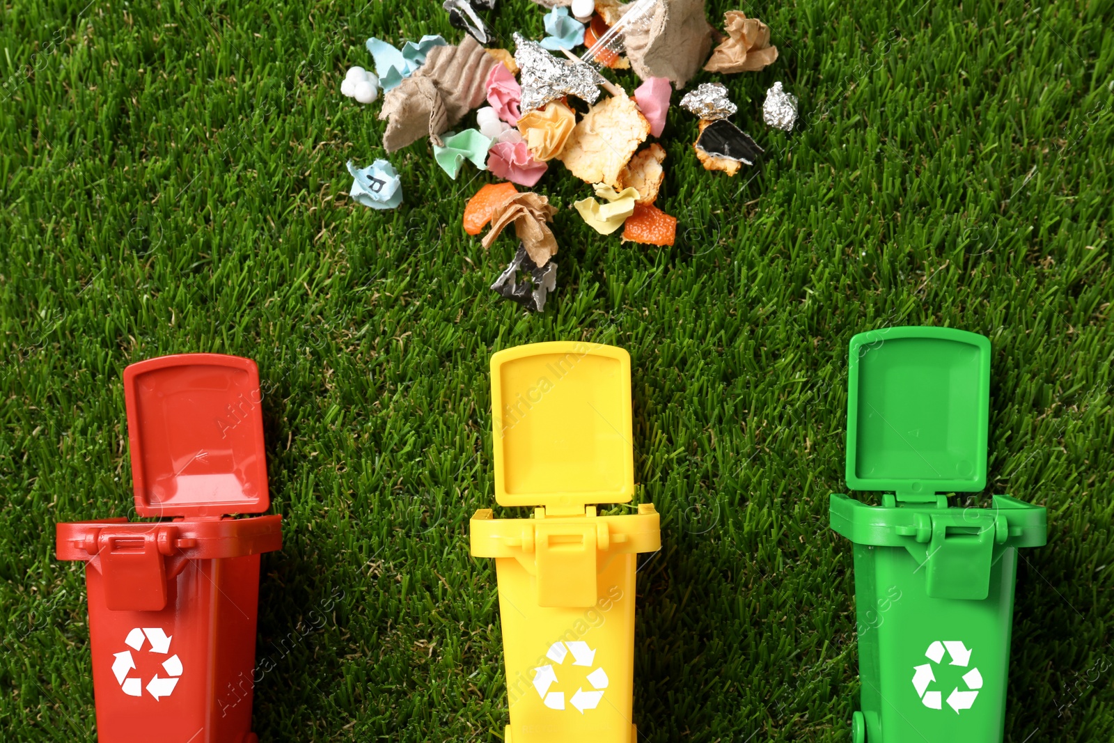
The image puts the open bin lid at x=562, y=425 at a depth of 256 millimeters.
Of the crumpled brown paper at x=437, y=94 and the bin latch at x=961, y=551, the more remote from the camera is the crumpled brown paper.
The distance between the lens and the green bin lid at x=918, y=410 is 258 millimeters.
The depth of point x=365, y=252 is 269 millimeters.
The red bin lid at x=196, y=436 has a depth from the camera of 264 millimeters.
